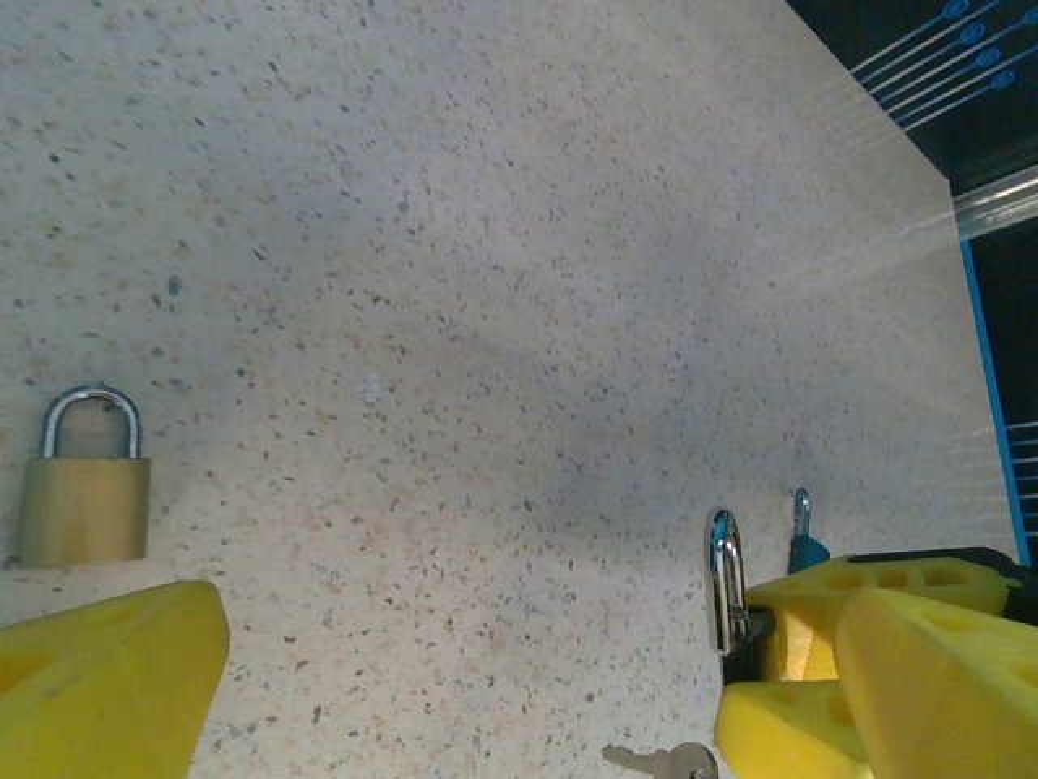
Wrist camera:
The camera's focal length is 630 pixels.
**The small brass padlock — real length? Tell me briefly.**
close to 4.2 cm

